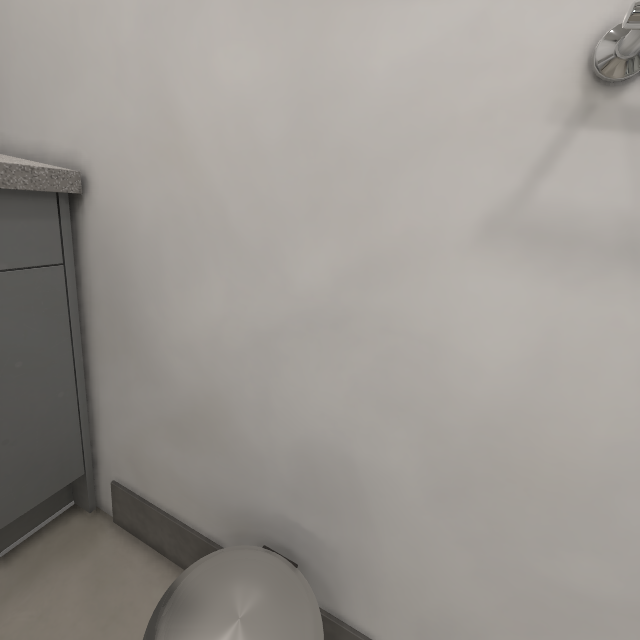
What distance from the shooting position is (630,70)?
0.314 m

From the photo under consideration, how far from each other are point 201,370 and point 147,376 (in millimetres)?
160

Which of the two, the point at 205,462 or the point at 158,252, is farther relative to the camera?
the point at 205,462

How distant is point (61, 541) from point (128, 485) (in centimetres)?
22.5

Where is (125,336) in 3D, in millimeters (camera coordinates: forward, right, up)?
(719, -417, -35)

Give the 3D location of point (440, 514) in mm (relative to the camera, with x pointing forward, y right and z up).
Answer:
(531, 191, -308)

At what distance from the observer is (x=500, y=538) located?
501 millimetres

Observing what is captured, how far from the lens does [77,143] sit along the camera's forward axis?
2.048ft

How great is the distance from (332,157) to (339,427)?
0.415m

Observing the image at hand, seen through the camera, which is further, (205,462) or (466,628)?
(205,462)

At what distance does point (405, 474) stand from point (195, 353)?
1.426ft

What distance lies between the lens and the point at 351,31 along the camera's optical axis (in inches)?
15.82

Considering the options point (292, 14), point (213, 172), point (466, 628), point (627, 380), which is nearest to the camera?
point (627, 380)

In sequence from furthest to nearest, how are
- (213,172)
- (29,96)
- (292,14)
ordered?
(29,96) > (213,172) > (292,14)

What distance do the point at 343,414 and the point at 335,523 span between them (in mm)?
235

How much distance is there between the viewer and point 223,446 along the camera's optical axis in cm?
68.9

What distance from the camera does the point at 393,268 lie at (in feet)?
1.500

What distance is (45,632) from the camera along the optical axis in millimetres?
706

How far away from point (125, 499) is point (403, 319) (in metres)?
0.886

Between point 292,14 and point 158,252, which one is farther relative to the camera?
point 158,252

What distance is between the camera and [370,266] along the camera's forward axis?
0.469 meters

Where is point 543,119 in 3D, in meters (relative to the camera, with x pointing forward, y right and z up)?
(0.354, 0.236, 0.212)

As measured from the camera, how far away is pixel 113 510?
921 millimetres
